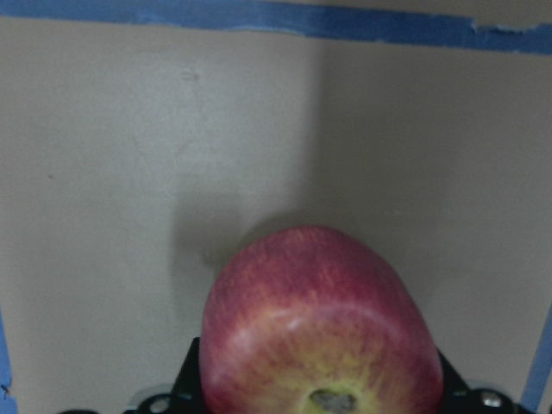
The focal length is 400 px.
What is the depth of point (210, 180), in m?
0.151
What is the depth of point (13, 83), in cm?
13.8
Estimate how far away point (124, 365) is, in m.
0.177
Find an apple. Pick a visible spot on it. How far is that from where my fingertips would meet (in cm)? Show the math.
Where the fingertips would meet: at (309, 352), depth ≈ 16.0 cm
Apple: at (315, 329), depth ≈ 11.1 cm
Forward = object depth - fingertip depth = 11.1 - 16.0 = -4.9 cm
Right of the fingertips ≈ -0.2 cm
Down from the fingertips ≈ -2.4 cm
Straight-line distance = √(forward² + right² + down²) = √((-4.9)² + (-0.2)² + (-2.4)²) = 5.5 cm
